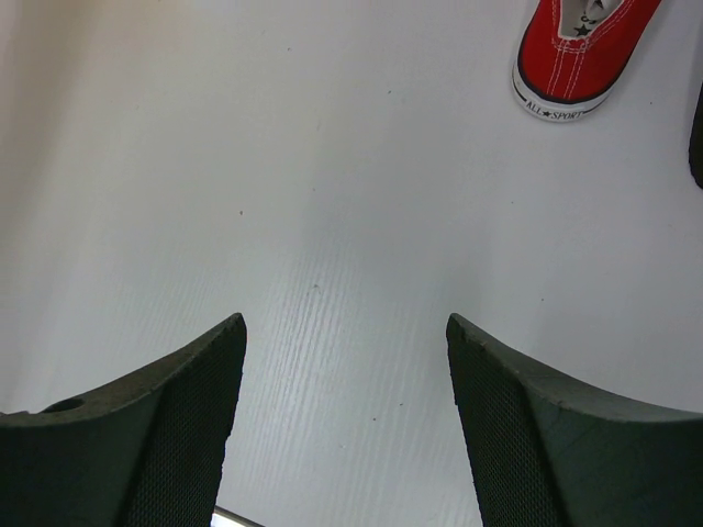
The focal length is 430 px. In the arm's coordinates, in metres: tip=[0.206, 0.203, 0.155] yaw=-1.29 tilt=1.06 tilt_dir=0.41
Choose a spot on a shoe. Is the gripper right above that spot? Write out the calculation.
Shoe: at (579, 43)
Going straight down, the gripper lands at: (395, 332)
Offset right in the picture ≈ 0.108 m
Offset up in the picture ≈ 0.144 m
Picture right, in the arm's axes = (cos(yaw), sin(yaw)) = (cos(-1.29), sin(-1.29)) = (0.277, -0.961)
Picture up, in the arm's axes = (-sin(yaw), cos(yaw)) = (0.961, 0.277)
Move = offset right × picture right + offset up × picture up = 0.108 × (0.277, -0.961) + 0.144 × (0.961, 0.277) = (0.168, -0.064) m
Goal = tip + move = (0.206, 0.203) + (0.168, -0.064) = (0.374, 0.139) m
Distance to move = √(0.168² + (-0.064)²) = 0.180 m
Lined up (within 0.02 m)? 0.180 ≥ 0.02, so no
